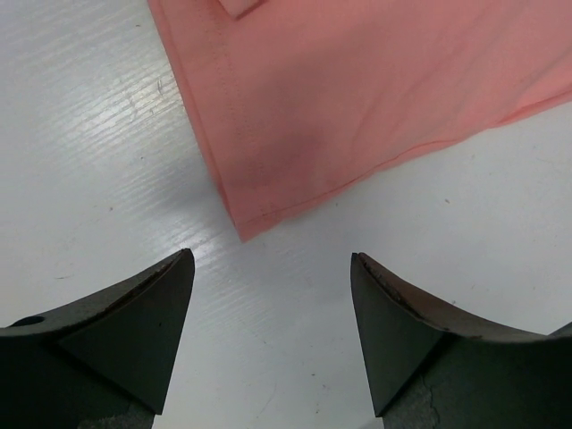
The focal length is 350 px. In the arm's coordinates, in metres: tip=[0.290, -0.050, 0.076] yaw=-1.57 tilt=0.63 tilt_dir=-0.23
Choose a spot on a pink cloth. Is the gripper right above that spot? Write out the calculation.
Pink cloth: pixel (310, 96)
Going straight down, the gripper lands at: (256, 214)
Gap right in the picture ≈ 0.032 m
Gap up in the picture ≈ 0.071 m
Picture right, in the arm's axes = (cos(yaw), sin(yaw)) = (cos(-1.57), sin(-1.57)) = (0.001, -1.000)
Picture up, in the arm's axes = (-sin(yaw), cos(yaw)) = (1.000, 0.001)
Move = gap right × picture right + gap up × picture up = 0.032 × (0.001, -1.000) + 0.071 × (1.000, 0.001) = (0.071, -0.032) m
Target = tip + move = (0.290, -0.050) + (0.071, -0.032) = (0.361, -0.082) m
Length of the move = √(0.071² + (-0.032)²) = 0.078 m
Lined up (within 0.02 m)? 0.078 ≥ 0.02, so no
